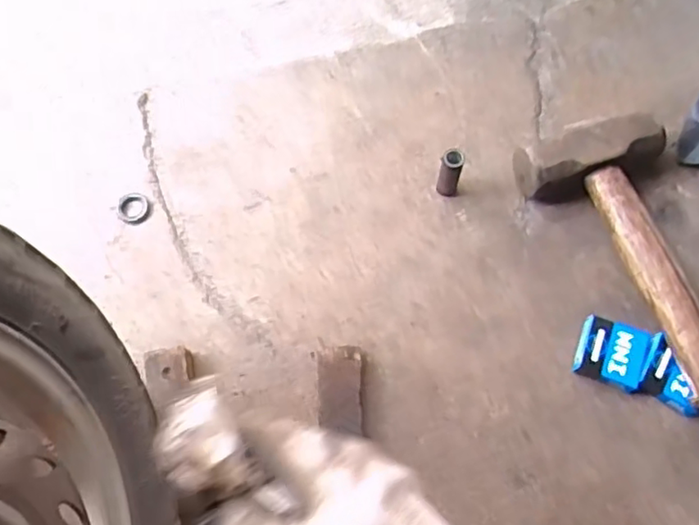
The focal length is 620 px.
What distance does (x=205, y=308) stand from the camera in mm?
529

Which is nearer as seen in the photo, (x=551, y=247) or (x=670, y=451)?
(x=670, y=451)

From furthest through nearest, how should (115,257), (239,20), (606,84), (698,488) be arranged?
(239,20) → (606,84) → (115,257) → (698,488)

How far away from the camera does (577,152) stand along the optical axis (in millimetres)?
533

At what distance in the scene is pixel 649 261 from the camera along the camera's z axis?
1.648 feet

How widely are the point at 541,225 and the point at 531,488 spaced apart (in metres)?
0.225

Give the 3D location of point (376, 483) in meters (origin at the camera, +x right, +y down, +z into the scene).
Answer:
(0.011, 0.093, 0.261)

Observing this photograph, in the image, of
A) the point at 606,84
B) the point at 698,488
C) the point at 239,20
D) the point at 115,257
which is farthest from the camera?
the point at 239,20

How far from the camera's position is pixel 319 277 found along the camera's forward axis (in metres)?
0.537

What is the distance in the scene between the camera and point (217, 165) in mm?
584

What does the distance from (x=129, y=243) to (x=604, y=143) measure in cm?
42.5

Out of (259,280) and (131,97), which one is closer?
(259,280)

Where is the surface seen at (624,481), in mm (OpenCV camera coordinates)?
(214, 170, 484)

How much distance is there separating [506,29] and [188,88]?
1.073ft

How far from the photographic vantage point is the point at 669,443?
495 millimetres

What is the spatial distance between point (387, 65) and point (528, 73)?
14.3 centimetres

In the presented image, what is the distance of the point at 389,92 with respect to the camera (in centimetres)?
60.7

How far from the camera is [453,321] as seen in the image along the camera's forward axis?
1.731 feet

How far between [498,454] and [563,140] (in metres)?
0.269

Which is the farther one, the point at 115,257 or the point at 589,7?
the point at 589,7

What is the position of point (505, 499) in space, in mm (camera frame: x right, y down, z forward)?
(120, 183, 480)

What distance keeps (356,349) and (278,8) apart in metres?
0.411

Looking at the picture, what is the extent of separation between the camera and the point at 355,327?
523mm
